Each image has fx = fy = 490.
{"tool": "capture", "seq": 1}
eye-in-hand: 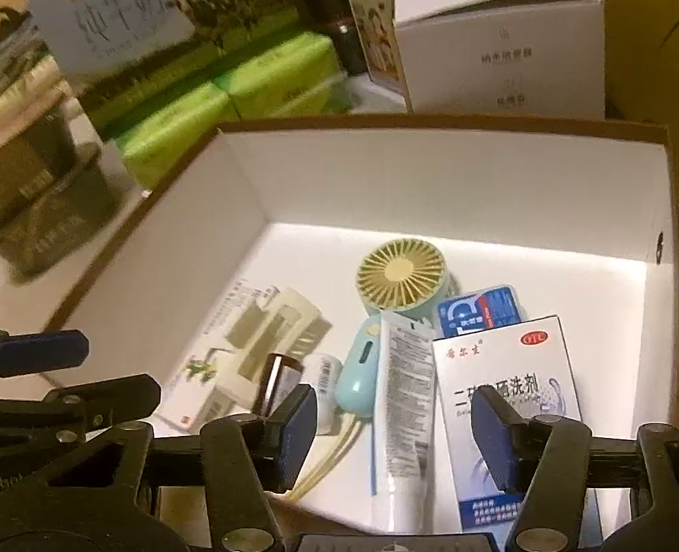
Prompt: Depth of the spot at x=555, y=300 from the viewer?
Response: Approximately 12.5 inches.

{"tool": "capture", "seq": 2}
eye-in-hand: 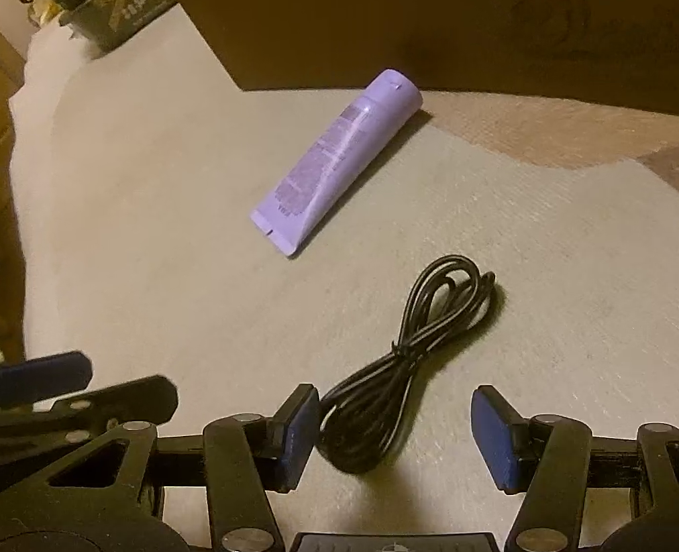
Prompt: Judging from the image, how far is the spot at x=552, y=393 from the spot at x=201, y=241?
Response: ~8.2 inches

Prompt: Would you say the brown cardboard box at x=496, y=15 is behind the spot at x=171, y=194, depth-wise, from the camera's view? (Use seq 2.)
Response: No

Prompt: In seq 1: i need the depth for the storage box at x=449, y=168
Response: Estimated at 12.9 inches.

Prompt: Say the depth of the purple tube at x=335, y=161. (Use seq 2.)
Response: 9.9 inches.

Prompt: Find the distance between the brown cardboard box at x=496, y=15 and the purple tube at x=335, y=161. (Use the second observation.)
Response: That's roughly 4.3 inches.

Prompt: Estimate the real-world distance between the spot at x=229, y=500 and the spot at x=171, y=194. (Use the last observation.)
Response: I'd say 11.4 inches.

